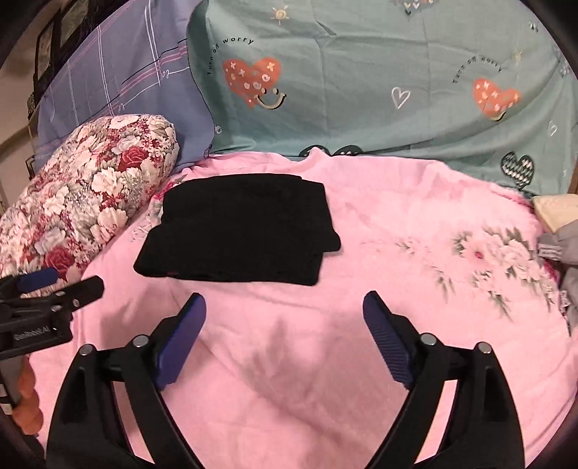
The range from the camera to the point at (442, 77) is 299mm.
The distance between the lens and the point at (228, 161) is 476mm.
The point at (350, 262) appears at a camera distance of 285mm.
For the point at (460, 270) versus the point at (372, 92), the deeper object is the point at (372, 92).
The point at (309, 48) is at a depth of 350mm.
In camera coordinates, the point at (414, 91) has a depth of 346mm.
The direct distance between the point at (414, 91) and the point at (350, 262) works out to 401mm.
